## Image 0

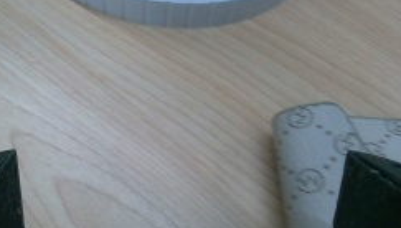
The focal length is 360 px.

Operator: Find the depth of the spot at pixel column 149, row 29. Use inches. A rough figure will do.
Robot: 7
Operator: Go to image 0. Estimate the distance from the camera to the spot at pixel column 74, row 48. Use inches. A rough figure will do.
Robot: 6
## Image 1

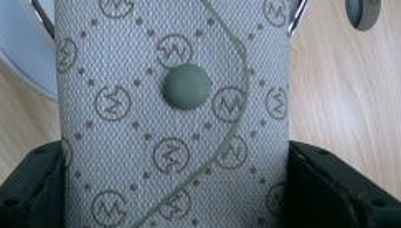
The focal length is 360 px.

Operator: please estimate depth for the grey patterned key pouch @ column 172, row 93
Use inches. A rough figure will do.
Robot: 3
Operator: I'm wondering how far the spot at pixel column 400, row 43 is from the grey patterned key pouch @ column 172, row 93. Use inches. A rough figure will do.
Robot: 15
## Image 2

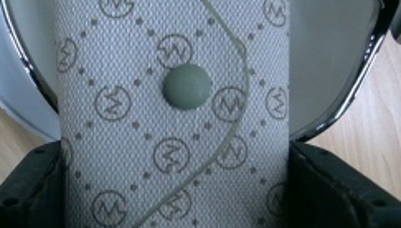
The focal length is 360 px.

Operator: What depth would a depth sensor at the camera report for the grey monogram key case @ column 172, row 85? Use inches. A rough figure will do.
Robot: 3
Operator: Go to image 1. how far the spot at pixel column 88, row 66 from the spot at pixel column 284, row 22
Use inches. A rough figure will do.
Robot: 2
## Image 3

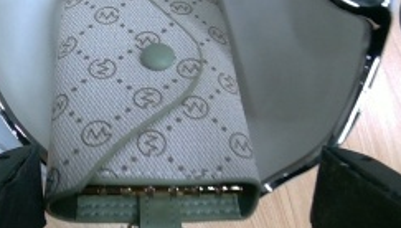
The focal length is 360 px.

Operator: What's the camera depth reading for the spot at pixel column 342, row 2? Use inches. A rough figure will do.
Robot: 4
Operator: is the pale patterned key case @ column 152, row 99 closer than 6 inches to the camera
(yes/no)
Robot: yes
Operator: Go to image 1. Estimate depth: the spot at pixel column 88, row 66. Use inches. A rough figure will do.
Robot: 3
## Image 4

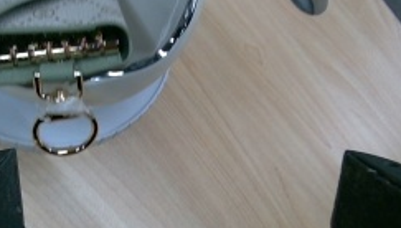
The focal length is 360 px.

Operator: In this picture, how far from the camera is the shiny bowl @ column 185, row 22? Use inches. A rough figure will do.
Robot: 6
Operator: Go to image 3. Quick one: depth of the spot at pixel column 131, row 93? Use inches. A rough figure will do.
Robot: 4
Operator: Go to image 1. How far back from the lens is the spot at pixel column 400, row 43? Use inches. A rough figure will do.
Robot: 15
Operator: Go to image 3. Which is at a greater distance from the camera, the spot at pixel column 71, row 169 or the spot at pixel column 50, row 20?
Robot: spot at pixel column 50, row 20
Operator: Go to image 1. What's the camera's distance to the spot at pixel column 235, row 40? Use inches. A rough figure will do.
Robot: 3
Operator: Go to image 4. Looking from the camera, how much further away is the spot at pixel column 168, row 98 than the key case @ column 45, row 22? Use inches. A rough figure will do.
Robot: 5
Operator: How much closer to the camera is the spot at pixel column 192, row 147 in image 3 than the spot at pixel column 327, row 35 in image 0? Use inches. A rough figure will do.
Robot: 4
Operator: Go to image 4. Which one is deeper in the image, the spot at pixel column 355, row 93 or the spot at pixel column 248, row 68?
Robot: spot at pixel column 355, row 93
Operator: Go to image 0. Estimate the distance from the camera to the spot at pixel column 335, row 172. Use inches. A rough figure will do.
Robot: 5
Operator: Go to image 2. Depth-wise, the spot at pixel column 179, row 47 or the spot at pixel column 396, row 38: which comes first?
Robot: spot at pixel column 179, row 47
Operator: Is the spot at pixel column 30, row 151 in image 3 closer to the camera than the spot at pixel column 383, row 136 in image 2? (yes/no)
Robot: yes
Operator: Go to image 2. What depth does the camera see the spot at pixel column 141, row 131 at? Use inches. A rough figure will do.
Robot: 3
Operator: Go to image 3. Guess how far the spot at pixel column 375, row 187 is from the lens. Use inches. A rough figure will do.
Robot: 3
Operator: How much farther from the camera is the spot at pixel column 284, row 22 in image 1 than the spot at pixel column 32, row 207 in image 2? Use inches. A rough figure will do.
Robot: 1
